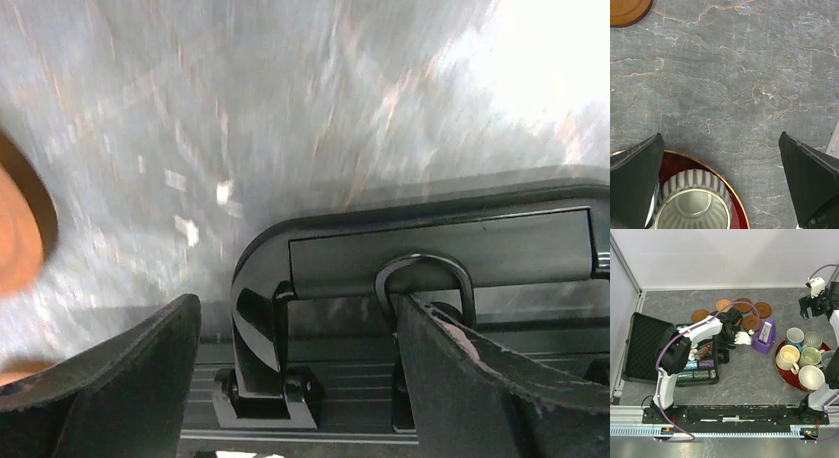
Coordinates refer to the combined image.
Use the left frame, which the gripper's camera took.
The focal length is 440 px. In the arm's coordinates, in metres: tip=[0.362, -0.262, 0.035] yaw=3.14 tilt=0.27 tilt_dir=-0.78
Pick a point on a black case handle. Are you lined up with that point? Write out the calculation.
Black case handle: at (439, 249)
Spot straight below the gripper: (297, 300)
Offset right in the picture: about 0.043 m
Offset up in the picture: about 0.024 m
Picture right, in the arm's axes = (cos(yaw), sin(yaw)) = (cos(3.14), sin(3.14)) = (-1.000, 0.002)
Picture up, in the arm's axes = (-sin(yaw), cos(yaw)) = (-0.002, -1.000)
Move = offset right * picture right + offset up * picture up = 0.043 * (-1.000, 0.002) + 0.024 * (-0.002, -1.000) = (-0.043, -0.024) m
New position = tip + move = (0.362, -0.262) + (-0.043, -0.024) = (0.319, -0.286) m
Length of the move = sqrt((-0.043)^2 + (-0.024)^2) = 0.049 m
Lined up (within 0.02 m)? 0.049 >= 0.02, so no
